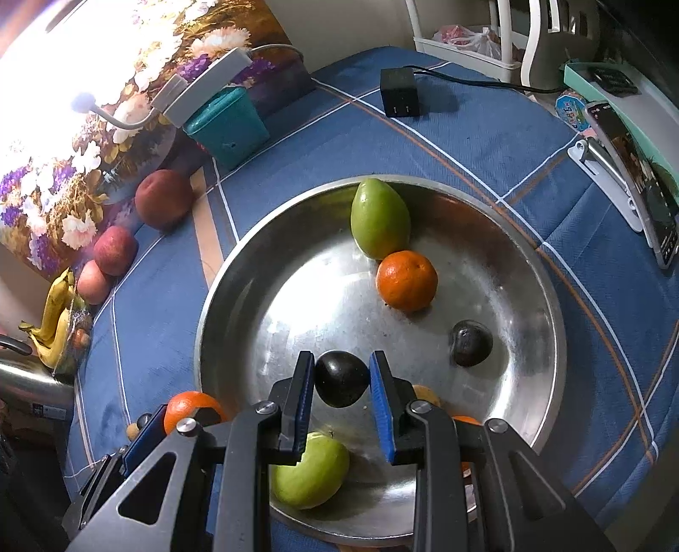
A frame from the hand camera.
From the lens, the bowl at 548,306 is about 10.7 centimeters away.
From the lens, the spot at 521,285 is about 12.5 centimeters away.
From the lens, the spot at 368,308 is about 17.1 centimeters away.
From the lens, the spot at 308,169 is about 23.2 centimeters away.
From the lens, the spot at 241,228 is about 23.1 centimeters away.
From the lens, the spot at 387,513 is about 10.8 centimeters away.
